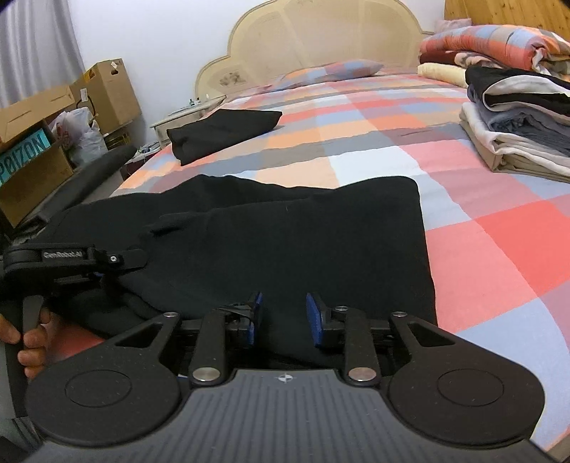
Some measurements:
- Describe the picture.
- A black gripper is at the edge of a bed with a colorful checked cover, where dark clothing is laid out near piles of folded fabric.
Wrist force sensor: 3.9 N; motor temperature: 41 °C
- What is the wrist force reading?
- The wrist force sensor reads 3.9 N.
- I want to know how far the nightstand at (185, 118) is from the checked bedspread at (463, 199). (in inches) Tell me briefly.
- I get 59.0 in.
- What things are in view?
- There is a bed with a headboard, black cloth items, stacks of folded fabric, cardboard boxes, a curtain, a hand and a black gripper.
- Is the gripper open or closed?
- It is open.
